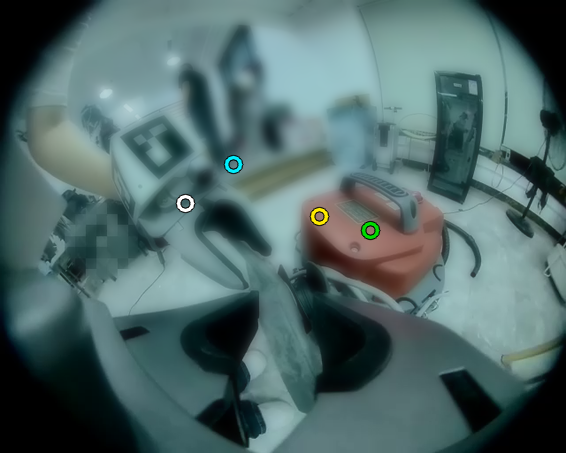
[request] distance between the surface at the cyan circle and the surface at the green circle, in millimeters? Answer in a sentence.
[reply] They're about 2497 millimeters apart.
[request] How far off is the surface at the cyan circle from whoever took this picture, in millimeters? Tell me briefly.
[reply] Approximately 2126 millimeters.
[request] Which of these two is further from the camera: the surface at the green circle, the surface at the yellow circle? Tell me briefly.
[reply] The surface at the yellow circle, I'd say.
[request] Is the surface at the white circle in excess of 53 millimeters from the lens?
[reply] yes
